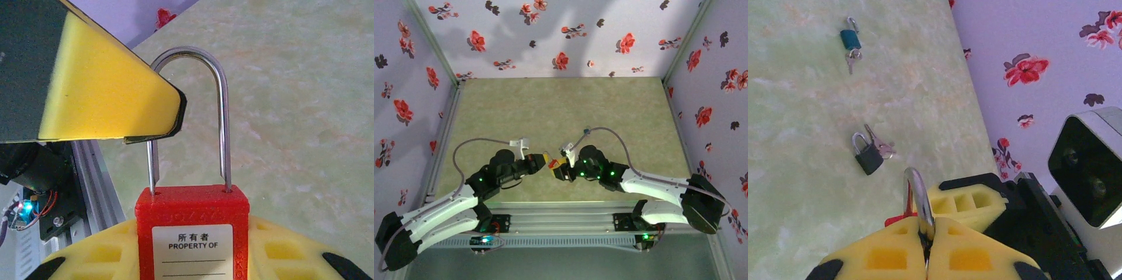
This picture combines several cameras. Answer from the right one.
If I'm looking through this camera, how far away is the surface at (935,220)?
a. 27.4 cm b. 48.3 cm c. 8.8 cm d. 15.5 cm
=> c
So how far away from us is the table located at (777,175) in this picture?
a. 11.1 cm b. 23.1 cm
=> b
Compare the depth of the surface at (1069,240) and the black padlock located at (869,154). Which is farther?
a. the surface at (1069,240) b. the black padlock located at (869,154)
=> b
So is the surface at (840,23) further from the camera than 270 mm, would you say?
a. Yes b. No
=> a
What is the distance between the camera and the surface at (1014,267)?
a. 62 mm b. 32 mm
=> a
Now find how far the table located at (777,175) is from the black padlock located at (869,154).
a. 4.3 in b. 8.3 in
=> a
